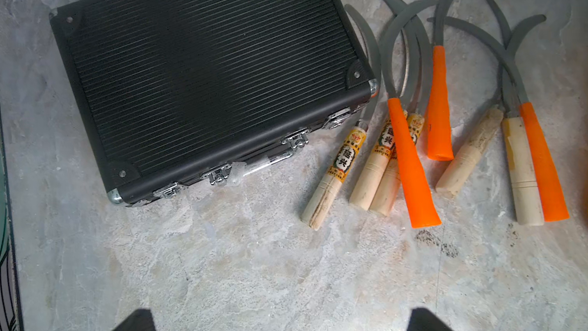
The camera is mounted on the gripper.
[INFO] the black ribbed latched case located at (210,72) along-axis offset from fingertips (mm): 223
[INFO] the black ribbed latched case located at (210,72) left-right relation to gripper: left
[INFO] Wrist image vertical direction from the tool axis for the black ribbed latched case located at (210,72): up
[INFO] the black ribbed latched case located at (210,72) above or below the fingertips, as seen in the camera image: above
